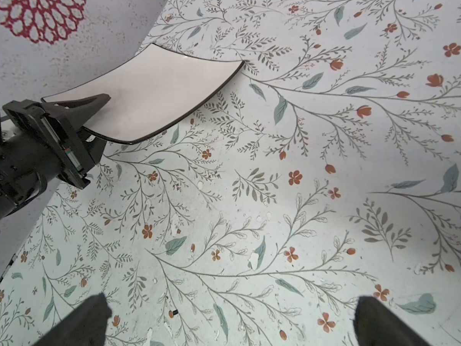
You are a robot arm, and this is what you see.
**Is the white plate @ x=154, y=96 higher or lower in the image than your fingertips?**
higher

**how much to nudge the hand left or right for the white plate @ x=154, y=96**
left: 0.106 m

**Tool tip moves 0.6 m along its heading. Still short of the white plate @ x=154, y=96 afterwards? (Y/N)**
N

